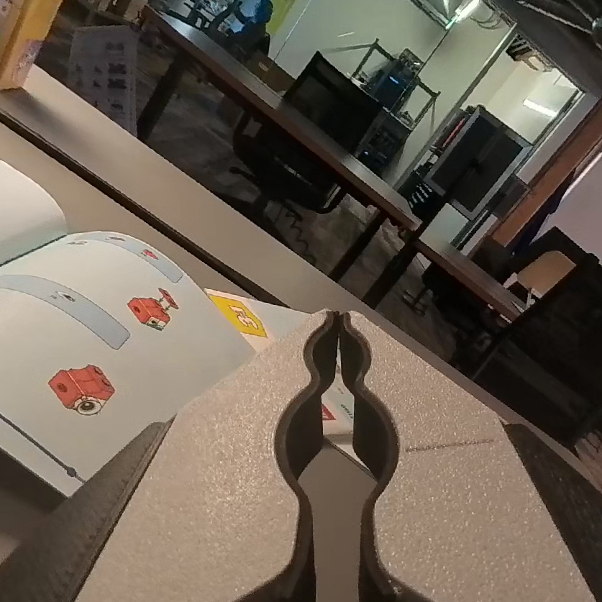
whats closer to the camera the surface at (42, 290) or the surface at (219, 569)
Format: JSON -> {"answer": "surface at (219, 569)"}
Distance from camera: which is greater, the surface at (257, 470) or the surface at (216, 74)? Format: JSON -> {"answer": "surface at (216, 74)"}
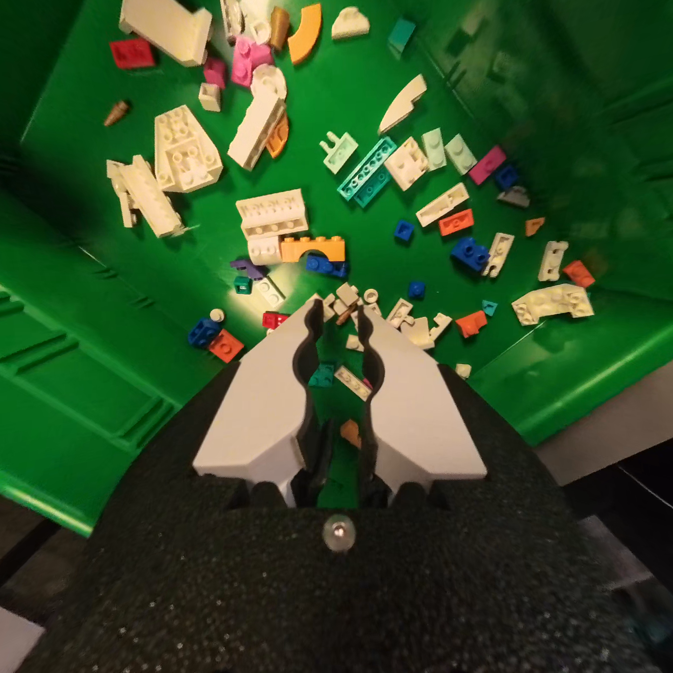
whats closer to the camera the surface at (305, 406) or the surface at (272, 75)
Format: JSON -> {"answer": "surface at (305, 406)"}
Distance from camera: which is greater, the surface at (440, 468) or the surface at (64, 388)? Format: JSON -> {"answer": "surface at (64, 388)"}
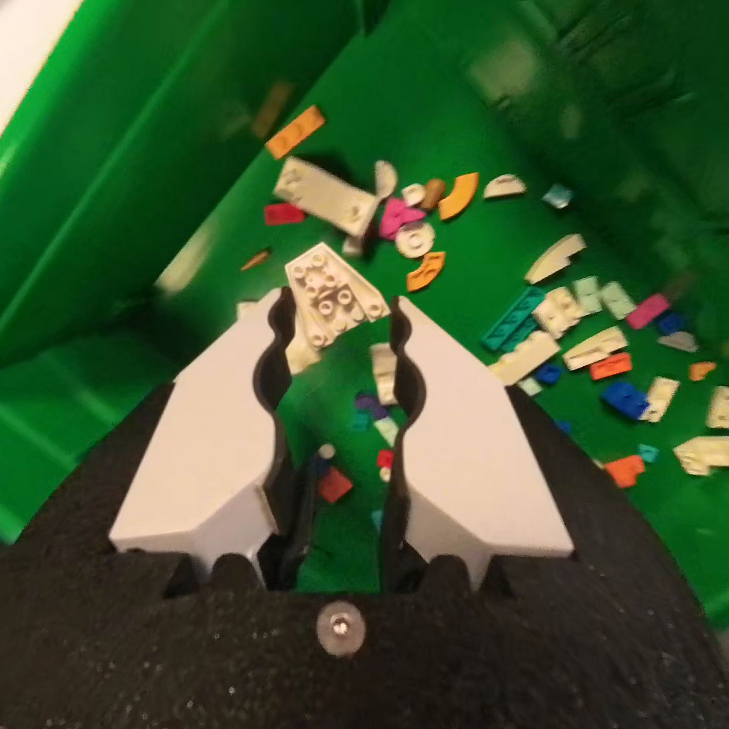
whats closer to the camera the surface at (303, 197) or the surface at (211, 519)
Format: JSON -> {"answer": "surface at (211, 519)"}
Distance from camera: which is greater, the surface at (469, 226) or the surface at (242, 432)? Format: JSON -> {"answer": "surface at (469, 226)"}
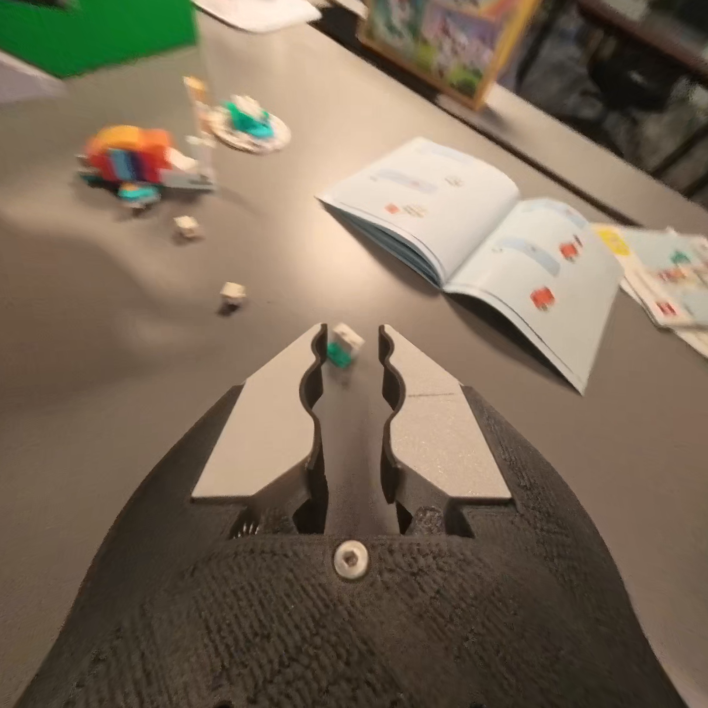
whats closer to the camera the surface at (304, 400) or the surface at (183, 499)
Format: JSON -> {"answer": "surface at (183, 499)"}
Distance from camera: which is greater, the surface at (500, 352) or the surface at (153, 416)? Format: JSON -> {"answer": "surface at (500, 352)"}
